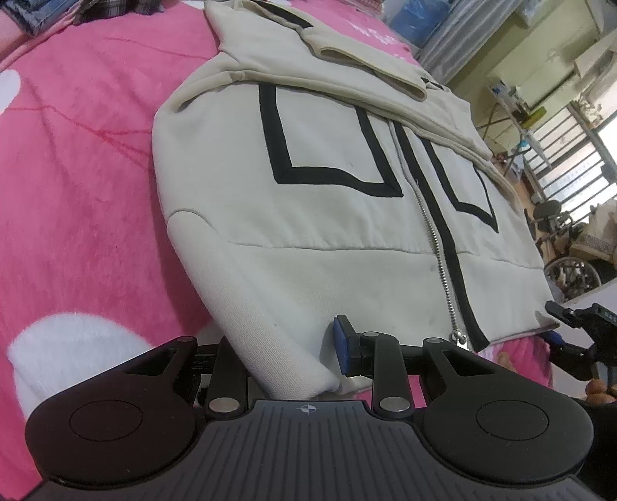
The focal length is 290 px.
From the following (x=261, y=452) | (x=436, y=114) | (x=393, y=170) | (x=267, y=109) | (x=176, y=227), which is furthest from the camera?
(x=436, y=114)

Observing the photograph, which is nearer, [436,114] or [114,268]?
[114,268]

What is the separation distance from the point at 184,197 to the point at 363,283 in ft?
0.384

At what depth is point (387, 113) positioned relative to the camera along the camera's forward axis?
0.298m

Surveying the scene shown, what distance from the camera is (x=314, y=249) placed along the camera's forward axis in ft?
0.565

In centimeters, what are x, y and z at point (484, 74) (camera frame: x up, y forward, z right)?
(122.5, 141.7, 120.2)

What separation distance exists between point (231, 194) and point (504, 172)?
263.7cm

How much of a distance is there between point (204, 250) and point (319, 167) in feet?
0.414

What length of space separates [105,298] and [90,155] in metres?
0.094

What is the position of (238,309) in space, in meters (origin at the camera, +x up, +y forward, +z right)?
(-0.020, 0.102, -0.026)

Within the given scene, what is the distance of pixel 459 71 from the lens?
56.39 inches

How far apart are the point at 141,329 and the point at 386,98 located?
1.051ft

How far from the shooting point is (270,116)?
21.7 centimetres

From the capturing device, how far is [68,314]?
0.330 feet

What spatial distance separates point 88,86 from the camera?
149mm

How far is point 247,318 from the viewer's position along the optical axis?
0.328 ft

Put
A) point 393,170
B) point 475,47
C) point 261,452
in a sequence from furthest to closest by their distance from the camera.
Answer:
1. point 475,47
2. point 393,170
3. point 261,452

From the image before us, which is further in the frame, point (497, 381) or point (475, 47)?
point (475, 47)

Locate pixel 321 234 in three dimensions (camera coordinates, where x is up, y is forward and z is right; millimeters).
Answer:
(12, 180, 8)

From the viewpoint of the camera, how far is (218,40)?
9.85 inches

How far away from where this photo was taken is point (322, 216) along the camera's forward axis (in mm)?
187

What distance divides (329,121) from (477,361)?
235 mm

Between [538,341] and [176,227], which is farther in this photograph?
[538,341]
